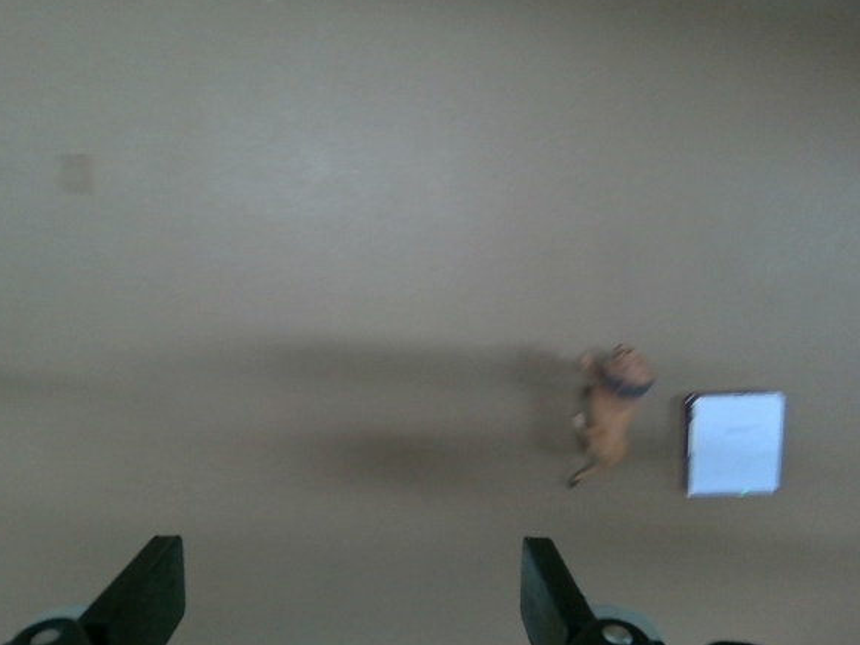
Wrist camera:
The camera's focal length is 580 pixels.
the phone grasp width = 8 cm.
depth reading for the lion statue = 42 cm.
